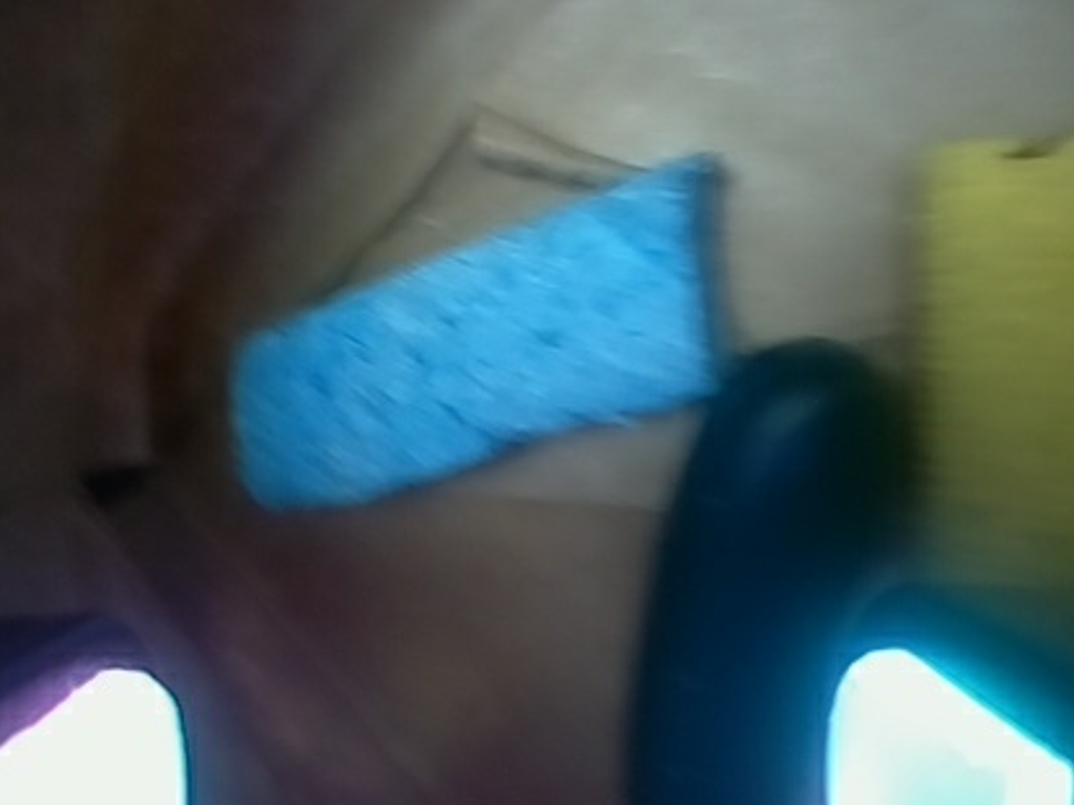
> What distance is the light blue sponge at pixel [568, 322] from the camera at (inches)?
About 4in from the camera.
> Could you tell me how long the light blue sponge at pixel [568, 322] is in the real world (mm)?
About 64mm, I think.
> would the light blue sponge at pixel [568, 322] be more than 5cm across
No.
